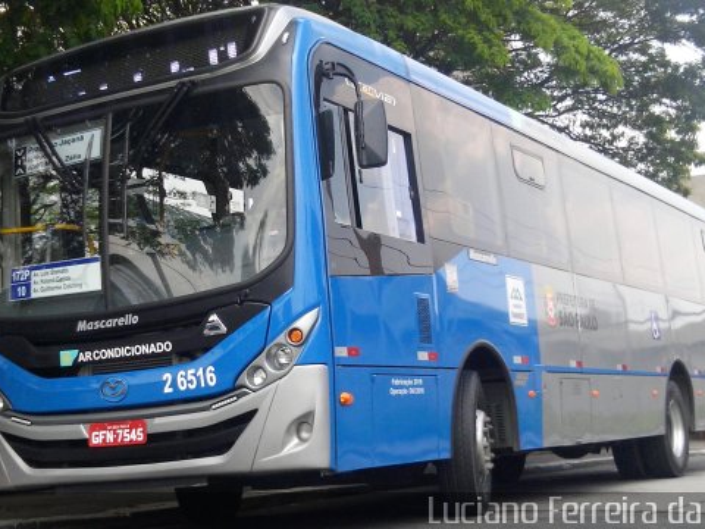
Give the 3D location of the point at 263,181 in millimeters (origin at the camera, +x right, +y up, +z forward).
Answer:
(-574, 536, 7600)

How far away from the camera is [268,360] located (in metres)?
7.27

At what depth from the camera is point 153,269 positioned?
7.60 meters

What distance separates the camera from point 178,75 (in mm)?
7879

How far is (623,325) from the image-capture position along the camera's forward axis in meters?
12.9

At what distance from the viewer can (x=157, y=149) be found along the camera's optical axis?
781 cm

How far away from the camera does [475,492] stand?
29.6ft

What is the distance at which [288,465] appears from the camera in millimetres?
7226

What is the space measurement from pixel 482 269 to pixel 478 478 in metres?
1.74

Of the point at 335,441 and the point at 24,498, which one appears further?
the point at 24,498

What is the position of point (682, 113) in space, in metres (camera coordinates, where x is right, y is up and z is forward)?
(5.80, 2.65, 20.92)

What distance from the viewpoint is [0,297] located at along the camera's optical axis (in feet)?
26.7

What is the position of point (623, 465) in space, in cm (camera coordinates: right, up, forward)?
(325, -240, 1424)

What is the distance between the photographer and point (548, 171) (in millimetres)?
11735

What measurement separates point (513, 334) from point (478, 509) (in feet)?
5.45

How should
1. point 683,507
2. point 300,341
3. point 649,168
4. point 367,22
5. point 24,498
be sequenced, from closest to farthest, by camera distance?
point 300,341
point 683,507
point 24,498
point 367,22
point 649,168

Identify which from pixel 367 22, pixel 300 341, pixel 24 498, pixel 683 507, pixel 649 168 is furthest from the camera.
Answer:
pixel 649 168

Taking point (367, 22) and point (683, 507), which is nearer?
point (683, 507)

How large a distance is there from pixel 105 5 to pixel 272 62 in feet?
12.8

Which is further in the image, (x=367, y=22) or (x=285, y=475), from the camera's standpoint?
(x=367, y=22)

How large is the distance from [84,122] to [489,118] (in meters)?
4.05

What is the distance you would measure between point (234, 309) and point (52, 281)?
143 centimetres

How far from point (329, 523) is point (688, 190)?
14819mm
